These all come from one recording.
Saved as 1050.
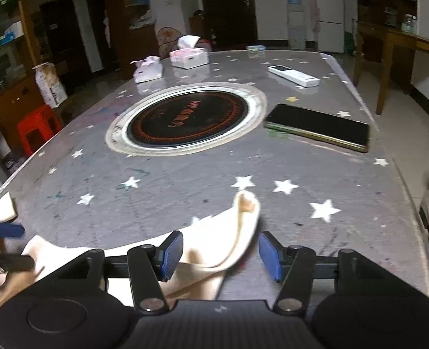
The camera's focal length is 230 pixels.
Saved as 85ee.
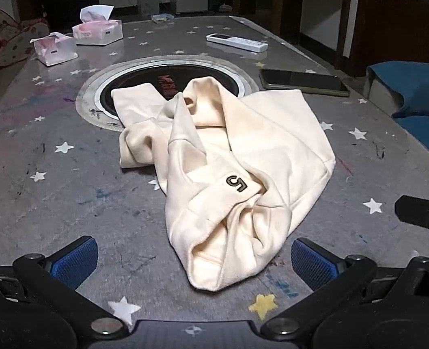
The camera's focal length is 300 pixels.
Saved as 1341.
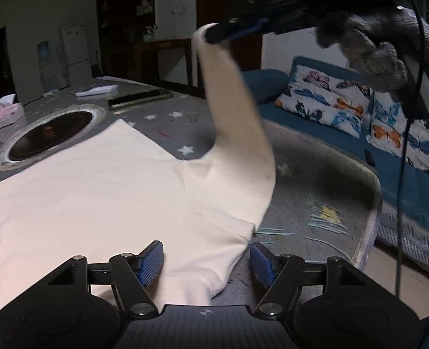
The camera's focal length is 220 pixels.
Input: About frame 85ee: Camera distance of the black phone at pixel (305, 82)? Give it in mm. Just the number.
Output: 510
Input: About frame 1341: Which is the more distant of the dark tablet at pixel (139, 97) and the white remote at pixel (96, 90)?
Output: white remote
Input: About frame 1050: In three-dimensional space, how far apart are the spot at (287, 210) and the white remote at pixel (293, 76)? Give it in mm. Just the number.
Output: 398
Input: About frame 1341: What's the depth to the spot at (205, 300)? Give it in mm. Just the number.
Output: 129
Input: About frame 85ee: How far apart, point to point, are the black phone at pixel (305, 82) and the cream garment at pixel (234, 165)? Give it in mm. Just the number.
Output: 308
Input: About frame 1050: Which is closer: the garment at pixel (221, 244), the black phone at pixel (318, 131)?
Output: garment
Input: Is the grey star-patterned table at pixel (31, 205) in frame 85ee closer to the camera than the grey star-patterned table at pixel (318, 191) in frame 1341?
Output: Nope
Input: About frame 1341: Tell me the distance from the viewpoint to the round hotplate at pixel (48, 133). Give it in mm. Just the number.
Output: 405
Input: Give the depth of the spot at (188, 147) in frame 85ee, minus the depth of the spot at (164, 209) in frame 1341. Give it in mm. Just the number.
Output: 67
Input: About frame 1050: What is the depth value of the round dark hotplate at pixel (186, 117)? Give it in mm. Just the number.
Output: 428
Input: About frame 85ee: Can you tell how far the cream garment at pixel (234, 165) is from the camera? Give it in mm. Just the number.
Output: 288
